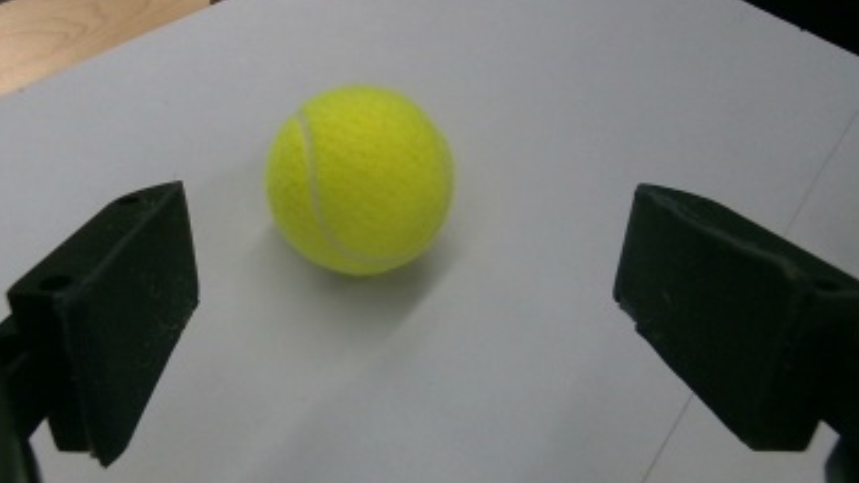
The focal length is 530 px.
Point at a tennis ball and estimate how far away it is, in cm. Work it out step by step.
Position in the image: (359, 157)
Opposite edges: (359, 86), (359, 274)
Size in the image = 274 - 86 = 188 px
Physical size ≈ 6.3 cm
Distance = focal length * physical size / size in the image = 530 * 6.3 / 188 = 17.8 cm
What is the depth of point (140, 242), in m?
0.08
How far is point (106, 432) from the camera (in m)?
0.07
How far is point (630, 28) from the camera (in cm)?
33.1
